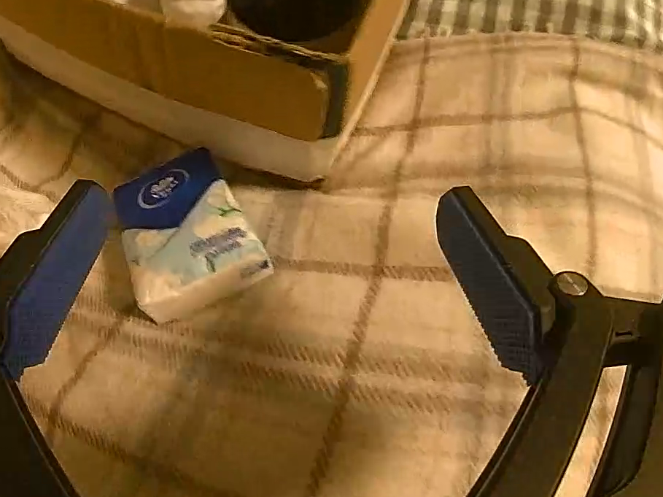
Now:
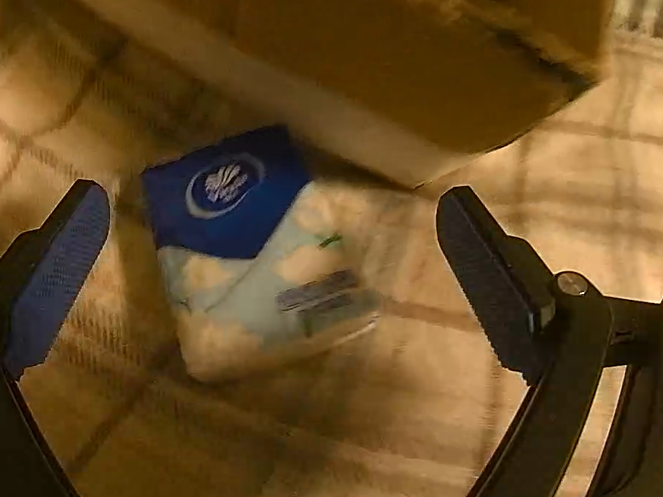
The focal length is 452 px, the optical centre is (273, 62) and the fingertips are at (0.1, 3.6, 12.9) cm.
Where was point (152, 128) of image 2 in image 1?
[125, 170]
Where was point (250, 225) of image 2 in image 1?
[177, 207]
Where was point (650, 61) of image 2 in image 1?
[524, 51]
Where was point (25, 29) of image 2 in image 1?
[27, 110]
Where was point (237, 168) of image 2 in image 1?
[172, 178]
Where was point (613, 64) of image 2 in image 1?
[485, 61]
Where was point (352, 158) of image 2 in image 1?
[262, 167]
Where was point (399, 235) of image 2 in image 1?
[294, 213]
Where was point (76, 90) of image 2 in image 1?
[68, 150]
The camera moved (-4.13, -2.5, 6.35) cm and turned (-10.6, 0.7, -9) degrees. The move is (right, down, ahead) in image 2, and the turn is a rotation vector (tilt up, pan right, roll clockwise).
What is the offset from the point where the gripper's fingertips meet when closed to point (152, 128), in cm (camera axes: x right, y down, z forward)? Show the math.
Same point in image 1: (125, 170)
Lens distortion: small
Corrected for the turn = (125, 170) rotated by (10.6, -0.7, 9) degrees = (114, 61)
Parallax in y = 61 - 128 = -67 px
Pixels from centre = 61 - 62 = -1 px
Depth = (focal length * move down - pixels from centre * move ahead) / parallax = (452 * (-2.5) - (-1) * 6.35) / (-67) = (-1130 - (-6.35)) / (-67) = -1123.65 / (-67) = 16.8 cm
Right of the camera = (x - centre x) * depth / focal length = (152 - 273) * 16.8 / 452 = -4.5 cm
Down from the camera = (y - centre y) * depth / focal length = (128 - 62) * 16.8 / 452 = 2.5 cm
From the fingertips = (right, down, depth) - fingertips = (-4.5, 2.5, 16.8) - (0.1, 3.6, 12.9) = (-4.6, -1.1, 3.9) cm
Would the fingertips close on that exact spot? no
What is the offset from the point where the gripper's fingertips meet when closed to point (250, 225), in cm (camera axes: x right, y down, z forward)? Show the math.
Same point in image 1: (177, 207)
Lens distortion: small
Corrected for the turn = (177, 207) rotated by (10.6, -0.7, 9) degrees = (161, 103)
Parallax in y = 103 - 225 = -122 px
Pixels from centre = 103 - 62 = 41 px
Depth = (focal length * move down - pixels from centre * move ahead) / parallax = (452 * (-2.5) - 41 * 6.35) / (-122) = (-1130 - 260.35) / (-122) = -1390.35 / (-122) = 11.4 cm
Right of the camera ≈ -0.6 cm
Down from the camera ≈ 4.3 cm
From the fingertips = (right, down, depth) - fingertips = (-0.6, 4.3, 11.4) - (0.1, 3.6, 12.9) = (-0.7, 0.7, -1.5) cm
Would the fingertips close on that exact spot? yes
